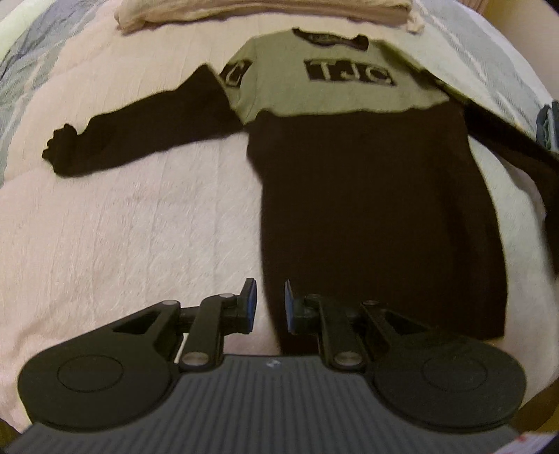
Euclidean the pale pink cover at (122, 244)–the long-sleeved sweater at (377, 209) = 27.6 centimetres
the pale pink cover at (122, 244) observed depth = 24.8 centimetres
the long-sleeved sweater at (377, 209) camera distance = 25.9 centimetres
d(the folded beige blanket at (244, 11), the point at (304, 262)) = 54.6 centimetres
